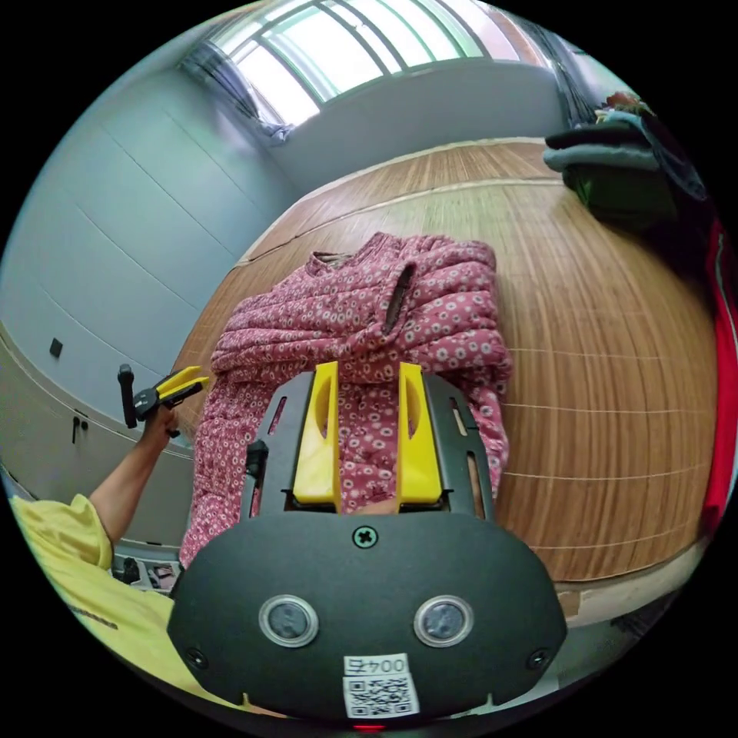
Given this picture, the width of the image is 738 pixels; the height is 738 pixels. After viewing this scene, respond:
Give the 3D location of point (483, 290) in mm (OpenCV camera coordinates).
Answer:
(120, -90, 200)

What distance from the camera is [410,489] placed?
2.45 inches

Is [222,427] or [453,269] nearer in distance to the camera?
[453,269]

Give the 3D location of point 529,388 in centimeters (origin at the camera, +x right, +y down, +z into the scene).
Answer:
(17.3, 1.4, 19.7)

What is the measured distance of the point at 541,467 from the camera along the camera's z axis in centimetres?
15.7

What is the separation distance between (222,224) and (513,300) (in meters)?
2.11

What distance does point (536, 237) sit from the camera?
0.27 m

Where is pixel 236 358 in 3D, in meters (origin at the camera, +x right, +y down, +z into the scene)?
(-0.237, -0.030, 0.336)

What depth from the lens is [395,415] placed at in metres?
0.22

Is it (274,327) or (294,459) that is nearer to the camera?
(294,459)

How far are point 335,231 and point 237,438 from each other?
63.5cm

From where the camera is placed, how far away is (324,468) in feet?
0.22

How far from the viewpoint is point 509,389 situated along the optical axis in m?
0.21

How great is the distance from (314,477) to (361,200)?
919 mm

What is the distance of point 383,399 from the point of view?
0.24 meters

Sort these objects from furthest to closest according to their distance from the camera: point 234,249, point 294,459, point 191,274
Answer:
point 234,249 > point 191,274 > point 294,459

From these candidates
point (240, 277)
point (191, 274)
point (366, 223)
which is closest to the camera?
point (366, 223)

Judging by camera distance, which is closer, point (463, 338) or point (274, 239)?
point (463, 338)

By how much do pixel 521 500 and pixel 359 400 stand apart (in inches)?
8.13

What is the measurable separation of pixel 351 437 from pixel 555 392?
0.23m

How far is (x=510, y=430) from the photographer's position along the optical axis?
188 mm

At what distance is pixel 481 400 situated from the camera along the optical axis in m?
0.18

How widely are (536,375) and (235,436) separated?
44.9 cm
